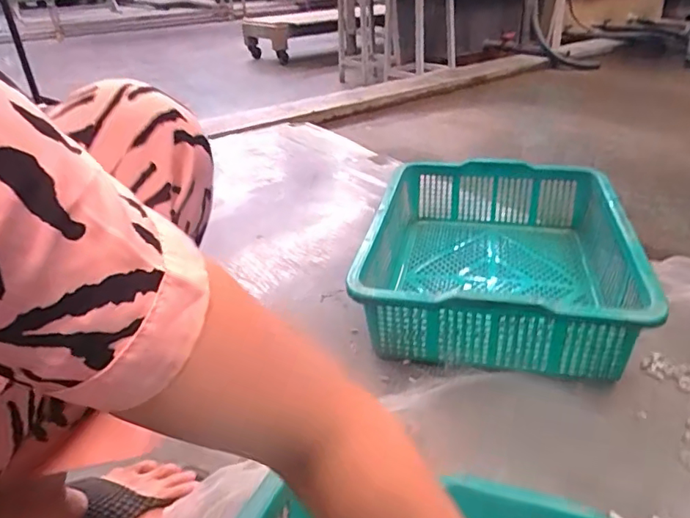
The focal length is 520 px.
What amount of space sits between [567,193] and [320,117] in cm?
146.7

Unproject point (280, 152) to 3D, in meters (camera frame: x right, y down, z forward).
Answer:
(-0.185, -0.306, 1.502)

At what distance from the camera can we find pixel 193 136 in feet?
1.245

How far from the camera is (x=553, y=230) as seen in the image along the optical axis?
1.001 m

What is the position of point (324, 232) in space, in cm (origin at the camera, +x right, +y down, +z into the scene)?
(-4.2, -5.4, 107.3)

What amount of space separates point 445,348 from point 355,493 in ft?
1.438

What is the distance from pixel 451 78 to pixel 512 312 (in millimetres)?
2269

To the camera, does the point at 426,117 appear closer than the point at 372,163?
No

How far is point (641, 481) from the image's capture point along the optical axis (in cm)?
51.6

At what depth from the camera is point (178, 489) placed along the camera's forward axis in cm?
52.7

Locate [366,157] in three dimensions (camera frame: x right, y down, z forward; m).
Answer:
(0.059, -0.279, 1.424)

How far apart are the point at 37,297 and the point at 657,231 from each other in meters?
1.528

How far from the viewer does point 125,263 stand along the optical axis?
178 millimetres

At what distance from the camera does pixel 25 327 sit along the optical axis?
163 mm

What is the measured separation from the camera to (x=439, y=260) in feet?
3.072

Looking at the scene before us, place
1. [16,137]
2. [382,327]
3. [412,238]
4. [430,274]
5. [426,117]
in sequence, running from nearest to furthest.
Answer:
[16,137] < [382,327] < [430,274] < [412,238] < [426,117]

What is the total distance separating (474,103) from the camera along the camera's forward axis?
2.371m

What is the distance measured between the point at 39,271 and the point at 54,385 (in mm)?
47

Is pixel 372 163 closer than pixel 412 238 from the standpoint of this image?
No

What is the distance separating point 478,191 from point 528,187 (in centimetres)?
10.0

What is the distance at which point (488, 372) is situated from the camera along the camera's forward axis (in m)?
0.665

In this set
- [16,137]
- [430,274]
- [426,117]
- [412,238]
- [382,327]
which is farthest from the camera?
[426,117]

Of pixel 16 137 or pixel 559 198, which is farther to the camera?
pixel 559 198
